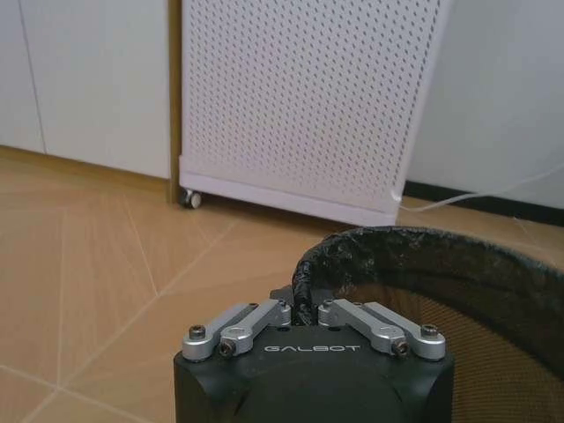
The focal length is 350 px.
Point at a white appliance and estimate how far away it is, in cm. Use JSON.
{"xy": [304, 92], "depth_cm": 75.1}
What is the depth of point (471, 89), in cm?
107.8
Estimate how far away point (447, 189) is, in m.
1.204
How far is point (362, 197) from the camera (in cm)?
79.9
